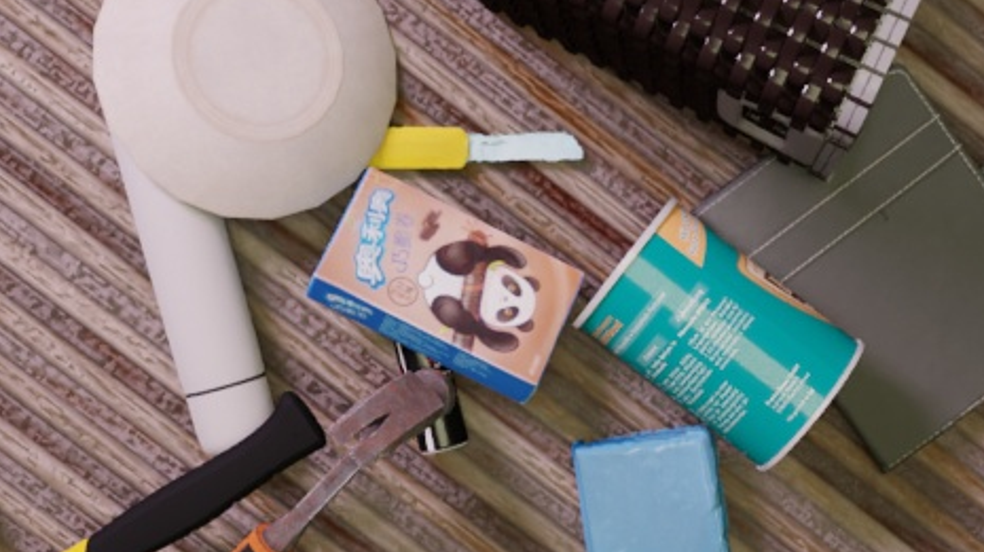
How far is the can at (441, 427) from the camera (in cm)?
120.9
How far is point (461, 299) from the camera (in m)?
1.171
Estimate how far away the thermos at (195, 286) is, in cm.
119.2
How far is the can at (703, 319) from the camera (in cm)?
117.3
